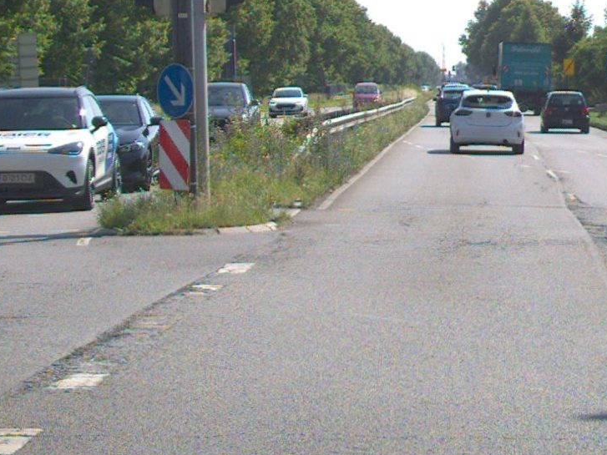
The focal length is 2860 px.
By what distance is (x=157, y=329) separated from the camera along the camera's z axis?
17266 mm

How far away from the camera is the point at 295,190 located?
36.2m

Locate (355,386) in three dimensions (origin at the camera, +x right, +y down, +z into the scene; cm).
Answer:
(25, 77, 1398)

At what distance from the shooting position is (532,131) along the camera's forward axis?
64.0 m

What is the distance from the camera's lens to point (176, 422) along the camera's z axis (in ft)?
41.2

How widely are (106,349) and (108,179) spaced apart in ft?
69.9

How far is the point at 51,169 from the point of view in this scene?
1448 inches

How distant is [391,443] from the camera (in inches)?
463

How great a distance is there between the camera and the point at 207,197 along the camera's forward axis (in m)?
30.9

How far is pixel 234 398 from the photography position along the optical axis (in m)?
13.5

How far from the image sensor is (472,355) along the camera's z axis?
15.4 m

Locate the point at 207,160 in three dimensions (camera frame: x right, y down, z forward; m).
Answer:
(-1.04, -0.72, 31.15)

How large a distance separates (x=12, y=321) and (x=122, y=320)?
0.75m

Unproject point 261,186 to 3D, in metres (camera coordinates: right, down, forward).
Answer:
(-0.52, -0.52, 36.42)
